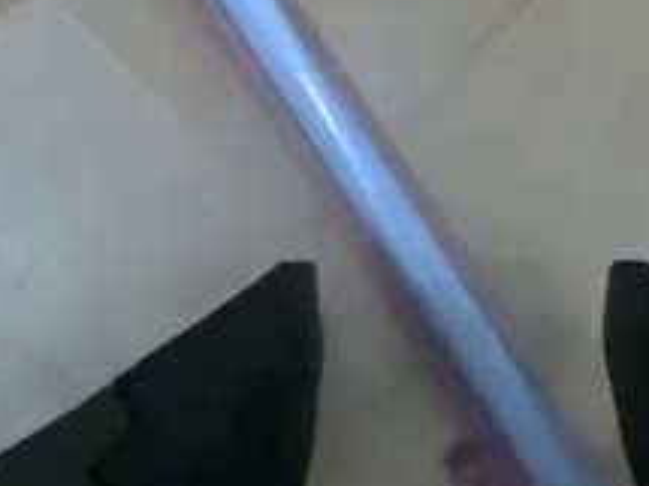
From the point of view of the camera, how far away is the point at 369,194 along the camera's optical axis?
115 mm

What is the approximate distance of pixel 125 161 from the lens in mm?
114

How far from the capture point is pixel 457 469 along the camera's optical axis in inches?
4.33

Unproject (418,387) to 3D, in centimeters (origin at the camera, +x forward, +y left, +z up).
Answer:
(11.1, -1.1, -1.6)

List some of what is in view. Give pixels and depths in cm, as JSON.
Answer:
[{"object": "purple pen", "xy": [309, 86], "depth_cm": 11.6}]

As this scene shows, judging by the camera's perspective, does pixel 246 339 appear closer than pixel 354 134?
Yes

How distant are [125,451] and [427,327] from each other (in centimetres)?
5.2

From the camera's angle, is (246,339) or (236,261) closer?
(246,339)

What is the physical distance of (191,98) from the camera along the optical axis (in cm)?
11.7

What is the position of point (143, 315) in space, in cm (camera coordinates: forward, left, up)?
(11.0, 2.0, -0.8)

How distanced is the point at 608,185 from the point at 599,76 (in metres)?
0.015

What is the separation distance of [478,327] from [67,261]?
47 mm

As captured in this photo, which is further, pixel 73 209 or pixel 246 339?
pixel 73 209

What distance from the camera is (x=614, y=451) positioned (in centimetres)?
11.2

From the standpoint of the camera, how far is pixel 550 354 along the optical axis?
0.114 meters

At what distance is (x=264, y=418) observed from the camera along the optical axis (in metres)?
0.081

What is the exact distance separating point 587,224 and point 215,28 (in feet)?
0.169

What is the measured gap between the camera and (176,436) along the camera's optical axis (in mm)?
70
